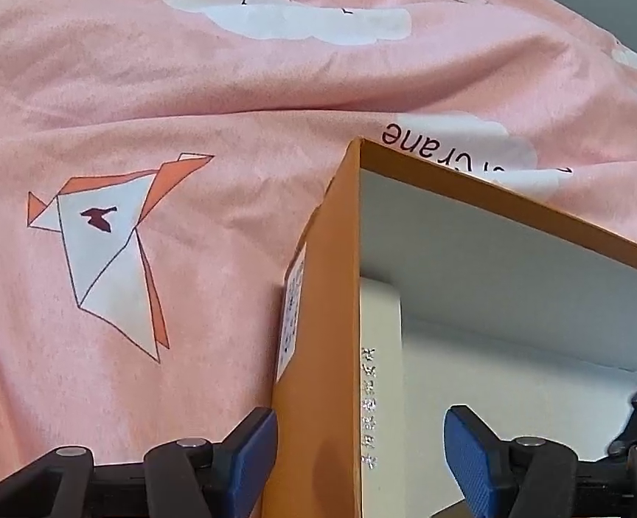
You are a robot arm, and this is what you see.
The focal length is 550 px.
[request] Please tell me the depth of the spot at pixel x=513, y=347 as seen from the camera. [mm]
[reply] 358 millimetres
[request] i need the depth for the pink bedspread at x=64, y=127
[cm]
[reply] 30.0 centimetres
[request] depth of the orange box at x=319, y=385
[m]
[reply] 0.191 metres
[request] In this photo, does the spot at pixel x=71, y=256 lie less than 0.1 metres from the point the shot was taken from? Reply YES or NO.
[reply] NO
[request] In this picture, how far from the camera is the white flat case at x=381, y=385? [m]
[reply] 0.273 metres
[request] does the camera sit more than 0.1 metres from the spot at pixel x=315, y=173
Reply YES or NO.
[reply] YES
